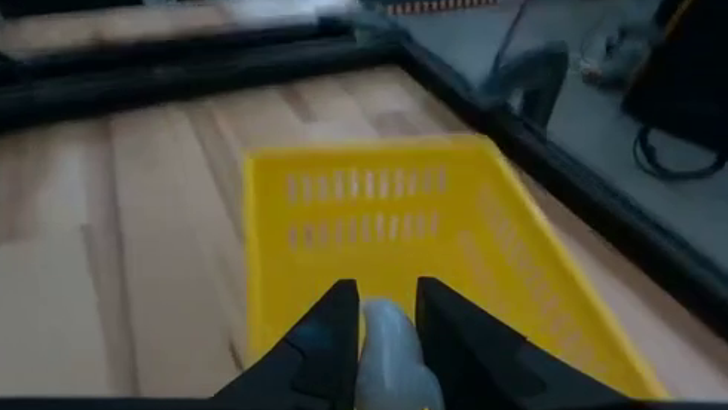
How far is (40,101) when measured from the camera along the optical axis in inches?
11.40

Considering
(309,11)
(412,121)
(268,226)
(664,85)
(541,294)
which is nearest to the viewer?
(541,294)

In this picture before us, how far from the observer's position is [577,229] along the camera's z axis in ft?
0.902

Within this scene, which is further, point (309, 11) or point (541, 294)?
point (309, 11)

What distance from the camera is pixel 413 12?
2.789 meters

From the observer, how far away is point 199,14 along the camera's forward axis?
448 millimetres

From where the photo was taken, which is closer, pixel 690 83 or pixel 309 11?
pixel 309 11

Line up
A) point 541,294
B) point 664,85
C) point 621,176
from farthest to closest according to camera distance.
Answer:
point 664,85, point 621,176, point 541,294

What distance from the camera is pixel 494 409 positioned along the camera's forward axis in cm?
6.6

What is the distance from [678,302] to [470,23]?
275.0cm

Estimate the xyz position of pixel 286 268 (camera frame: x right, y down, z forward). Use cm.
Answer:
(-3.6, 2.9, 22.0)

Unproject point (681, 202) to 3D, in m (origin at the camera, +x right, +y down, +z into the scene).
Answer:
(1.070, -0.007, 1.675)

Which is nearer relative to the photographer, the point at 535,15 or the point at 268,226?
the point at 268,226

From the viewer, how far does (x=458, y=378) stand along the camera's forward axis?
79 millimetres

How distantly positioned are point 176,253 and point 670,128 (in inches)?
85.51

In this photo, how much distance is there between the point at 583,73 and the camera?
93.25 inches

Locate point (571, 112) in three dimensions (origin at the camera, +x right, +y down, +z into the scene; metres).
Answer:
(0.867, -0.389, 2.072)

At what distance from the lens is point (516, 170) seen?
1.015 feet

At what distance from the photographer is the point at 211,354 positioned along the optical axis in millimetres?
193

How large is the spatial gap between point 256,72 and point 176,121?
7.2 centimetres

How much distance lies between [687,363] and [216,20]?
430mm

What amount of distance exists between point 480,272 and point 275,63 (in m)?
0.225

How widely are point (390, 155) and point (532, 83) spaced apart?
18.1 centimetres
